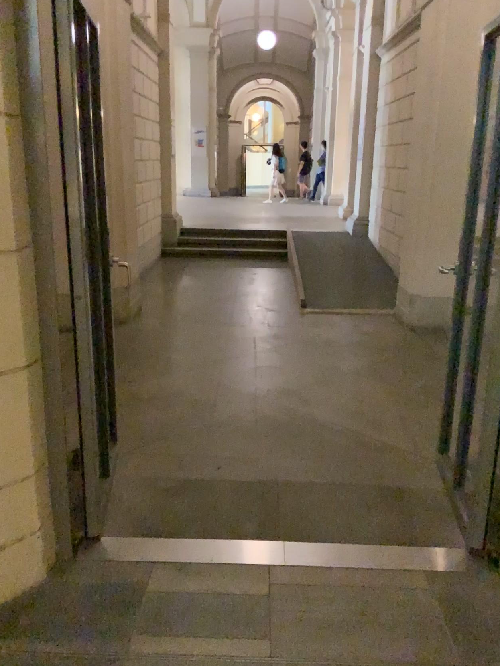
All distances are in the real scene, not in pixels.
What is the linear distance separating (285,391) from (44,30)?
2.76 metres

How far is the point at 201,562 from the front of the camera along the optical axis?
8.12ft

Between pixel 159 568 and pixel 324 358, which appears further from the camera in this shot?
pixel 324 358

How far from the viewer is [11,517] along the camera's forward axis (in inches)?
87.5

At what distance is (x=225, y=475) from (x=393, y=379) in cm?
185

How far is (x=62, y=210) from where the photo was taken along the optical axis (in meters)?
2.23

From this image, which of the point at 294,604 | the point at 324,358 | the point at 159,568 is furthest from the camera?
the point at 324,358

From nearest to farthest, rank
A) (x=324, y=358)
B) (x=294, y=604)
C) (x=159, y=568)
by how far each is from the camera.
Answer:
(x=294, y=604), (x=159, y=568), (x=324, y=358)

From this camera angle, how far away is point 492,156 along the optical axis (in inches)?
103

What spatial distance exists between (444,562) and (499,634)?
1.28ft

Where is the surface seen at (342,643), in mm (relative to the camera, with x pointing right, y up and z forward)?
(302, -1014, 2079)

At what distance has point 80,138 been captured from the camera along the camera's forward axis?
221 centimetres

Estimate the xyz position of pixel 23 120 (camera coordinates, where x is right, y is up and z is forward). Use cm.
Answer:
(-74, 69, 209)

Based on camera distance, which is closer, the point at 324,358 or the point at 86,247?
the point at 86,247

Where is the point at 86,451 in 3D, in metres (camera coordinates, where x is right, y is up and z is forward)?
(-0.64, -0.47, 2.52)

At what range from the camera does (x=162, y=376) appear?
453 cm

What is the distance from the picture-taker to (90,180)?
7.46 ft

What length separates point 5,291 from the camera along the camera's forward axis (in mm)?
2068

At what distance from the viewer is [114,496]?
2934 mm

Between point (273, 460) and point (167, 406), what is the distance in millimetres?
950

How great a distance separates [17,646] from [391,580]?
4.33ft

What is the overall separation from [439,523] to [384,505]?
10.0 inches
